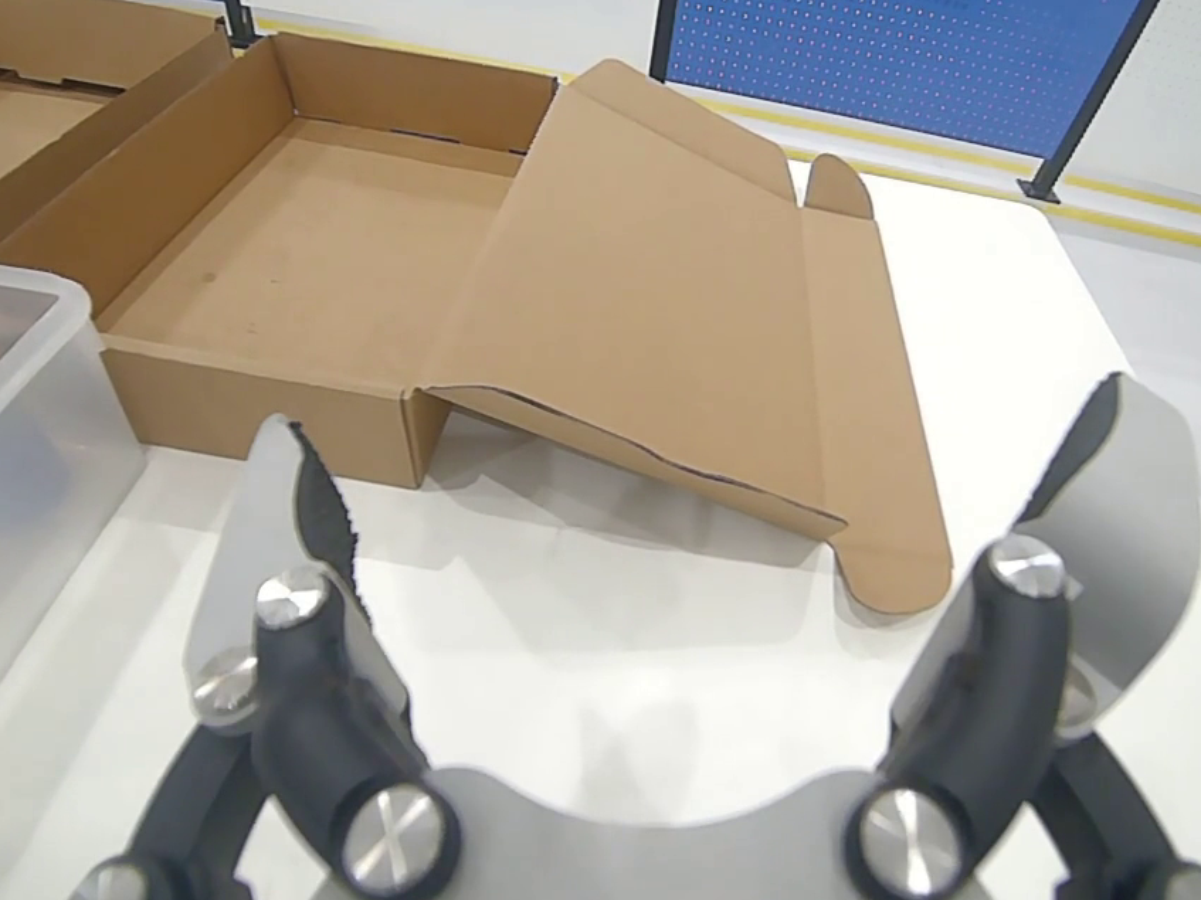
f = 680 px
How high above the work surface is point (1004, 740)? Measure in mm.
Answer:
216 mm
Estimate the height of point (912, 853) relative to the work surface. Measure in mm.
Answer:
220 mm
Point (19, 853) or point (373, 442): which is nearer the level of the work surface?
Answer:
point (19, 853)
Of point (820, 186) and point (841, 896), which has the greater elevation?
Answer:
point (841, 896)
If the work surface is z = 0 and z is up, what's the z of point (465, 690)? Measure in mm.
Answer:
0 mm
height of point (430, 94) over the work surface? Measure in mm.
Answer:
39 mm
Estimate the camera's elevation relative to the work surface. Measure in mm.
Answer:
283 mm
